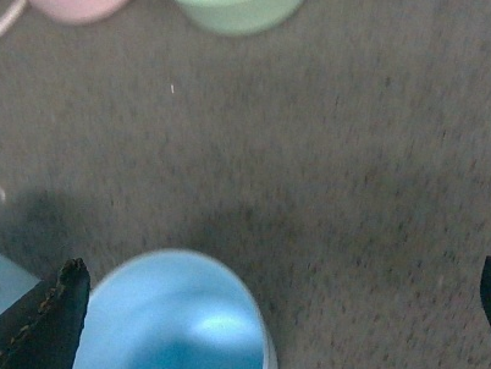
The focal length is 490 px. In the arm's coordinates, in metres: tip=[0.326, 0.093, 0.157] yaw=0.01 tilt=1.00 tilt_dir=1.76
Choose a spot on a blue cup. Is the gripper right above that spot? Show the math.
Blue cup: at (175, 367)
Spot straight below the gripper: (330, 343)
Gap right in the picture ≈ -0.076 m
Gap up in the picture ≈ -0.010 m
Picture right, in the arm's axes = (cos(yaw), sin(yaw)) = (cos(0.01), sin(0.01)) = (1.000, 0.010)
Picture up, in the arm's axes = (-sin(yaw), cos(yaw)) = (-0.010, 1.000)
Move = gap right × picture right + gap up × picture up = -0.076 × (1.000, 0.010) + (-0.010) × (-0.010, 1.000) = (-0.076, -0.011) m
Target = tip + move = (0.326, 0.093) + (-0.076, -0.011) = (0.250, 0.082) m
Length of the move = √((-0.076)² + (-0.011)²) = 0.077 m
Lined up (within 0.02 m)? 0.077 ≥ 0.02, so no
